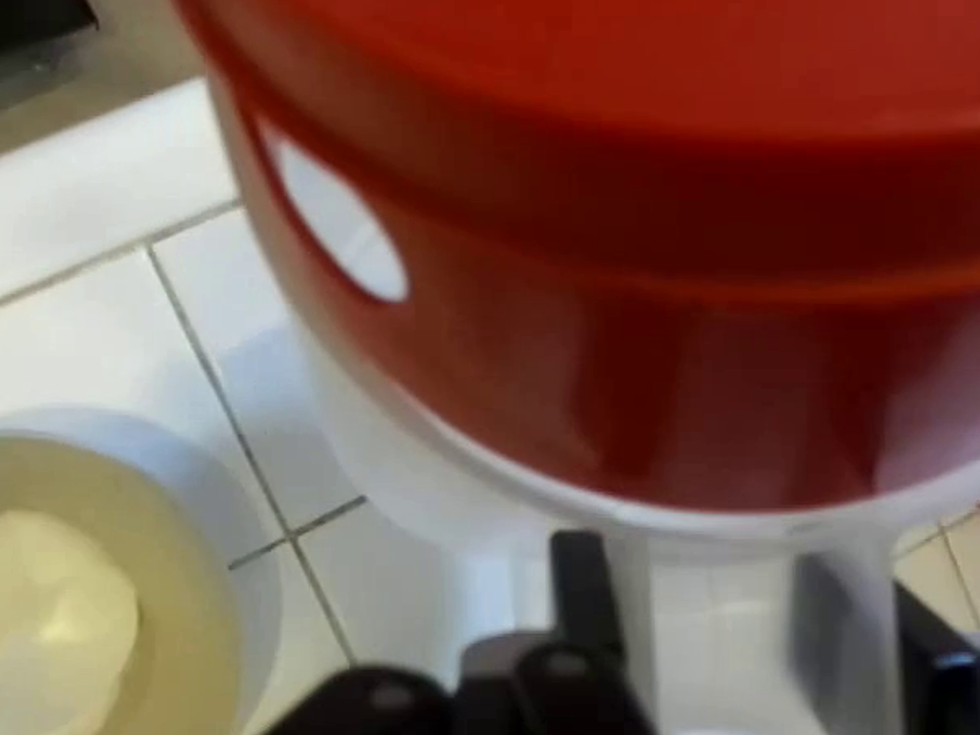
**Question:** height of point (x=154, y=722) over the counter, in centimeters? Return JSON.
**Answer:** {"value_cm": 3.1}

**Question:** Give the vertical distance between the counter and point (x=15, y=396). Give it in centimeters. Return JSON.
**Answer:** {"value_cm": 0.0}

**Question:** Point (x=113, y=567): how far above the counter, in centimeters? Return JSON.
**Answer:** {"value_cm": 1.7}

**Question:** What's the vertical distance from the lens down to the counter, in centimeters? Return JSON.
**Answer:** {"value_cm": 39.5}

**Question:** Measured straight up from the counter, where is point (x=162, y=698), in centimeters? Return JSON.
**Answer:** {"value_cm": 2.9}

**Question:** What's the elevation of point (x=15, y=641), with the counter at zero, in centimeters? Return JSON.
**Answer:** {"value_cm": 2.0}

